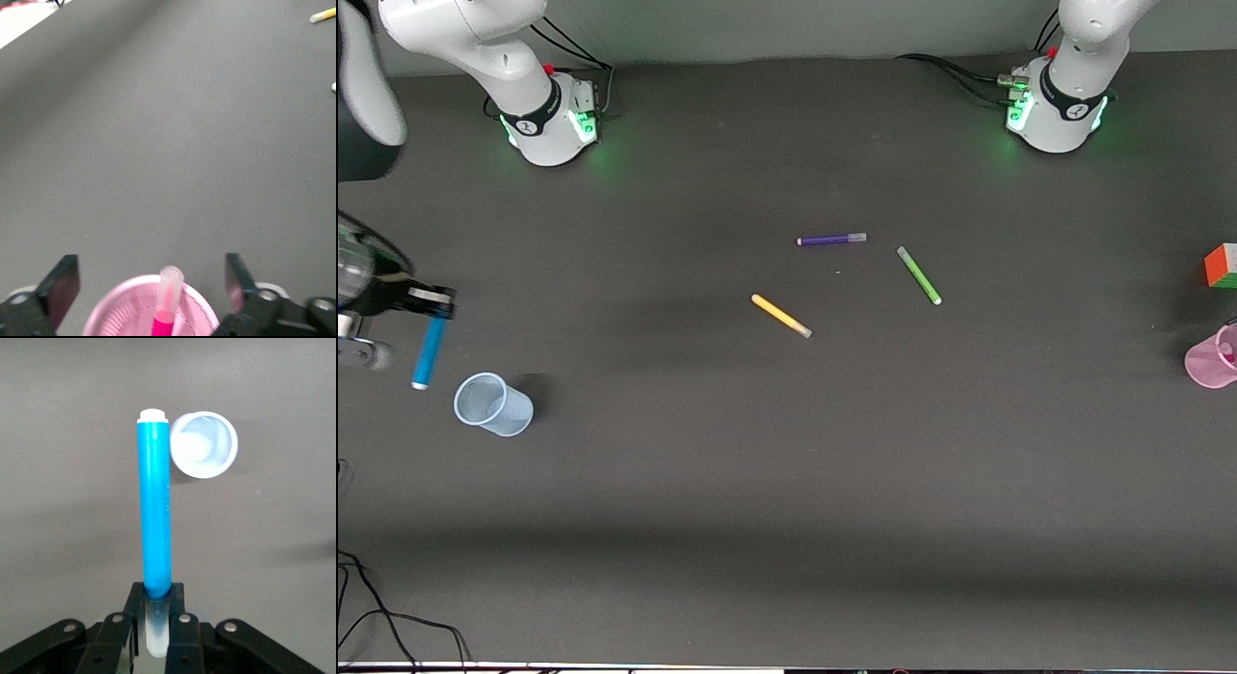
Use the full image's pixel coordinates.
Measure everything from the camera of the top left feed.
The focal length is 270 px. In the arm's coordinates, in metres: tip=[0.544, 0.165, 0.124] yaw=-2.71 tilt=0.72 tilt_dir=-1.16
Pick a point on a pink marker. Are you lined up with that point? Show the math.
Pink marker: at (168, 300)
Where the gripper would land if it went straight down: (154, 286)
Offset right in the picture ~ 0.008 m
Offset up in the picture ~ -0.008 m
Picture right, in the arm's axes = (cos(yaw), sin(yaw)) = (cos(-2.71), sin(-2.71)) = (-0.908, -0.418)
Picture up, in the arm's axes = (-sin(yaw), cos(yaw)) = (0.418, -0.908)
Move = offset right * picture right + offset up * picture up = 0.008 * (-0.908, -0.418) + (-0.008) * (0.418, -0.908) = (-0.011, 0.004) m
Target = tip + move = (0.544, 0.165) + (-0.011, 0.004) = (0.533, 0.169) m
Length of the move = sqrt((-0.011)**2 + 0.004**2) = 0.012 m
Lined up (within 0.02 m)? 0.012 < 0.02, so yes
